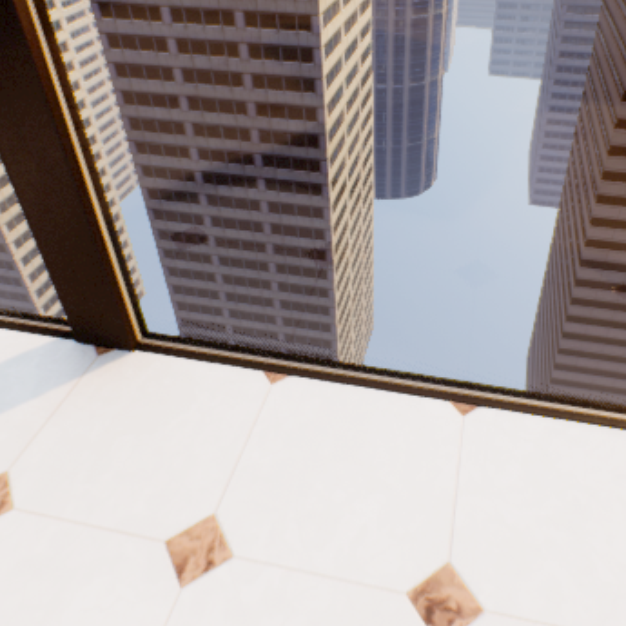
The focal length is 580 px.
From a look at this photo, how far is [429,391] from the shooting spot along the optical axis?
7.49 ft

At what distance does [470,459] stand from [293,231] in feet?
252

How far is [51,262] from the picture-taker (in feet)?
7.66

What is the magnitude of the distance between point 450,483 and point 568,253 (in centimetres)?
8031

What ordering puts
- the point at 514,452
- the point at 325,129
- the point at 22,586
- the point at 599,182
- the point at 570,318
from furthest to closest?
the point at 570,318 → the point at 325,129 → the point at 599,182 → the point at 514,452 → the point at 22,586

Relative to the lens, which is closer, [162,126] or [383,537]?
[383,537]

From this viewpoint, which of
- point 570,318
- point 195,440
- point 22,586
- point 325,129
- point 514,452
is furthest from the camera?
point 570,318

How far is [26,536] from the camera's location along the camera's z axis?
2047 mm

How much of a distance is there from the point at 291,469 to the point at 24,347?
4.30 ft

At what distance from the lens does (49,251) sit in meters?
2.30

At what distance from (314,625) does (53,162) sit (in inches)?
63.9

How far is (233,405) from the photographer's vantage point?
7.66 feet

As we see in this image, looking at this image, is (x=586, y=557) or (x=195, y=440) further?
(x=195, y=440)

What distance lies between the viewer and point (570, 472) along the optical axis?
2.00m

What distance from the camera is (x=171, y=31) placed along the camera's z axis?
63.1 meters

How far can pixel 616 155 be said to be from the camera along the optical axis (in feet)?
182

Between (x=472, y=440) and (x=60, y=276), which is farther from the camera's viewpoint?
(x=60, y=276)

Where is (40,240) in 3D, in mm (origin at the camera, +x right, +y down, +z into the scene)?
(-989, -289, 2267)

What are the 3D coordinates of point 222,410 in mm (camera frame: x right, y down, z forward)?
(-322, 345, 2319)

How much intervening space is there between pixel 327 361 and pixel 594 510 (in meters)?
1.09

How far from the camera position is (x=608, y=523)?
6.11 ft

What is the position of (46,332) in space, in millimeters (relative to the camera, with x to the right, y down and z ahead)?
(-1121, 56, 2692)

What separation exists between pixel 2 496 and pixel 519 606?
166 cm
